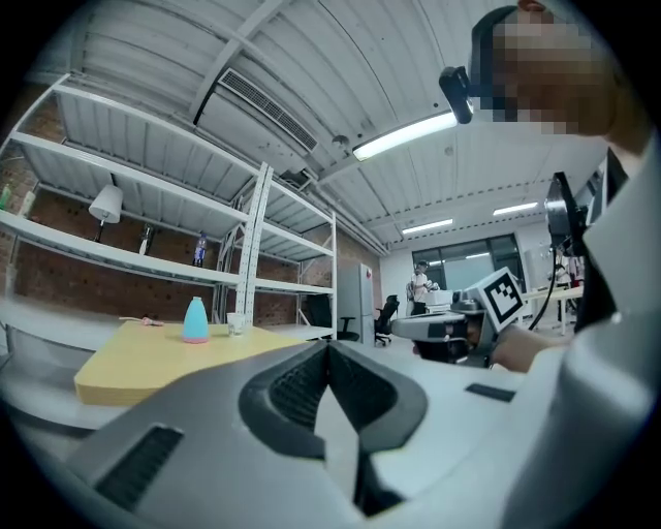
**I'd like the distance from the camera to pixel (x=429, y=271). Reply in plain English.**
In this image, the depth of pixel (x=429, y=271) is roughly 4.58 m.

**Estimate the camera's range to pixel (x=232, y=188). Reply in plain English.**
The camera's distance to pixel (x=232, y=188) comes out to 1.23 m.

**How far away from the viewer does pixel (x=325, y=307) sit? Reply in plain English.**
Seen from the camera, pixel (x=325, y=307) lies at a depth of 2.28 m.

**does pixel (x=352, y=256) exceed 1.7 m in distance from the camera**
Yes

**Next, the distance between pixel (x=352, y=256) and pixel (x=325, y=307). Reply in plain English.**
Pixel (x=325, y=307) lies at a distance from pixel (x=352, y=256) of about 1.74 m.

